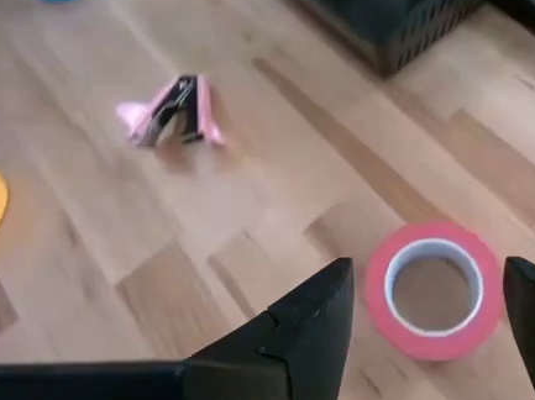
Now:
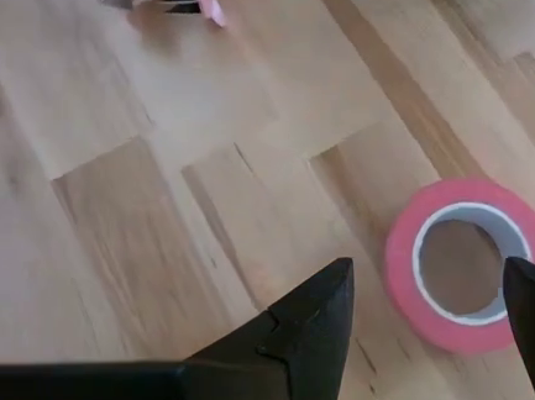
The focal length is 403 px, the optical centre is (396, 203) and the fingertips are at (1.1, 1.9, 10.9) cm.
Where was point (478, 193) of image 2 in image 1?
[438, 230]
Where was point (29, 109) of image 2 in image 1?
[94, 237]
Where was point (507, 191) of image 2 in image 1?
[460, 227]
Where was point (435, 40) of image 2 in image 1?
[386, 117]
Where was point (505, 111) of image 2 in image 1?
[451, 160]
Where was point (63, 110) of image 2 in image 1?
[117, 232]
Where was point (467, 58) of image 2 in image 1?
[414, 126]
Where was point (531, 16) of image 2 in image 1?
[458, 81]
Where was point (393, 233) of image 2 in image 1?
[370, 273]
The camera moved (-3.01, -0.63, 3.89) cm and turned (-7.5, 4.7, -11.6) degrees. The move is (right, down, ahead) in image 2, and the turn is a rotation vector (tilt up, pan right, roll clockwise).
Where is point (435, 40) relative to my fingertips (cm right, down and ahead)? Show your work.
In image 1: (386, 117)
Lens distortion: small
With the camera's turn undone = (386, 117) rotated by (7.5, -4.7, 11.6) degrees = (376, 56)
Parallax in x = 376 - 435 = -59 px
Pixels from centre = 376 - 396 = -20 px
Depth = (focal length * move right - pixels from centre * move ahead) / parallax = (403 * (-3.01) - (-20) * 3.89) / (-59) = (-1213.03 - (-77.8)) / (-59) = -1135.23 / (-59) = 19.2 cm
Right of the camera = (x - centre x) * depth / focal length = (435 - 396) * 19.2 / 403 = 1.9 cm
Down from the camera = (y - centre y) * depth / focal length = (40 - 203) * 19.2 / 403 = -7.8 cm
Offset = (right, down, depth) - fingertips = (1.9, -7.8, 19.2) - (1.1, 1.9, 10.9) = (0.8, -9.7, 8.3) cm
Would closing now pinch that exact spot? no
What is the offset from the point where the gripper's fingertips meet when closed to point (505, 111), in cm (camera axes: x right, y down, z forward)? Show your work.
In image 1: (451, 160)
Lens distortion: small
With the camera's turn undone = (451, 160) rotated by (7.5, -4.7, 11.6) degrees = (432, 115)
Parallax in x = 432 - 505 = -73 px
Pixels from centre = 432 - 396 = 36 px
Depth = (focal length * move right - pixels from centre * move ahead) / parallax = (403 * (-3.01) - 36 * 3.89) / (-73) = (-1213.03 - 140.04) / (-73) = -1353.07 / (-73) = 18.5 cm
Right of the camera = (x - centre x) * depth / focal length = (505 - 396) * 18.5 / 403 = 5.0 cm
Down from the camera = (y - centre y) * depth / focal length = (111 - 203) * 18.5 / 403 = -4.2 cm
Offset = (right, down, depth) - fingertips = (5.0, -4.2, 18.5) - (1.1, 1.9, 10.9) = (3.9, -6.1, 7.6) cm
Would closing now pinch that exact spot? no
